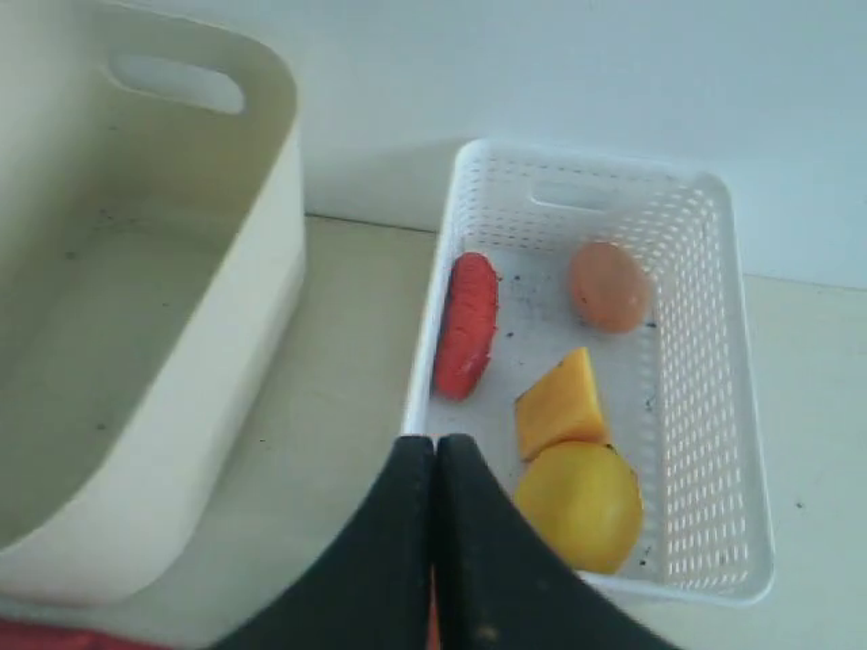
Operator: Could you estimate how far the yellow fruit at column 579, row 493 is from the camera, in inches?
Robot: Roughly 11.4 inches
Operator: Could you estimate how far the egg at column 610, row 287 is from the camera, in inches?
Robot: Roughly 14.9 inches
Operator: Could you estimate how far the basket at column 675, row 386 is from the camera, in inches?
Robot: Roughly 14.2 inches
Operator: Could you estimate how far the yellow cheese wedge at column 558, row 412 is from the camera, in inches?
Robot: Roughly 12.6 inches
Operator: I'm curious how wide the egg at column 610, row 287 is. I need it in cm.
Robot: Roughly 4.4 centimeters
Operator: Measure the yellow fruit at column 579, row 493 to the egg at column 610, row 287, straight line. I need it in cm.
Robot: Roughly 13.1 centimeters
